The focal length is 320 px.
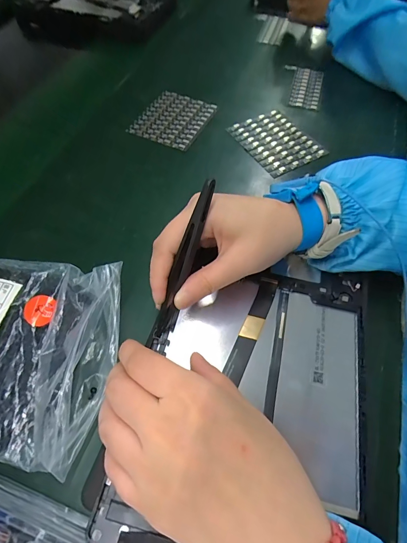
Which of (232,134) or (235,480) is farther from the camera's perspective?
(232,134)

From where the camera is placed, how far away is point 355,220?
231 mm

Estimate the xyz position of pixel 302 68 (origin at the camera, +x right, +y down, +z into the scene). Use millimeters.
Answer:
(144, -296, 464)

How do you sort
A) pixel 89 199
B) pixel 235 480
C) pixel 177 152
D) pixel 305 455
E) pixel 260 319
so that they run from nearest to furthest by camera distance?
pixel 235 480 → pixel 305 455 → pixel 260 319 → pixel 89 199 → pixel 177 152

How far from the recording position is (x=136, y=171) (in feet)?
1.15

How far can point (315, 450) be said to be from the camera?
19.4cm

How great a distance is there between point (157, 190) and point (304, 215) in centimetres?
17.3

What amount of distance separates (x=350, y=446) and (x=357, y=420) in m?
0.02

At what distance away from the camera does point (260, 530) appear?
129 millimetres

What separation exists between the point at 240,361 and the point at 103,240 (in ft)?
0.55

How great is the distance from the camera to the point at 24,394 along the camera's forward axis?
0.22m

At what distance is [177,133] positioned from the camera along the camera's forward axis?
0.38m

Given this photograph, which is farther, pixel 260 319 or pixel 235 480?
pixel 260 319

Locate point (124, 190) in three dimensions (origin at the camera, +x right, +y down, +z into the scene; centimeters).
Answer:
(-8.3, -8.6, 33.5)

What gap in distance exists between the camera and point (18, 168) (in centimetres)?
38.1

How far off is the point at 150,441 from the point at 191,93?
1.347 feet

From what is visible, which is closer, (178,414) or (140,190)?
(178,414)

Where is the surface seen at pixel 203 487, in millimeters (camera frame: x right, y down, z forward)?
(0, 94, 138)

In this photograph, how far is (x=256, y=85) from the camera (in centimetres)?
45.5

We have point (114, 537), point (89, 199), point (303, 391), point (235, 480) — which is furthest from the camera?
point (89, 199)

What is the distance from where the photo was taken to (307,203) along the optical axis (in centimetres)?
22.2

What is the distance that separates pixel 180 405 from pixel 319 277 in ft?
0.53

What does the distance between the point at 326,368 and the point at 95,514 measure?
16.5 centimetres
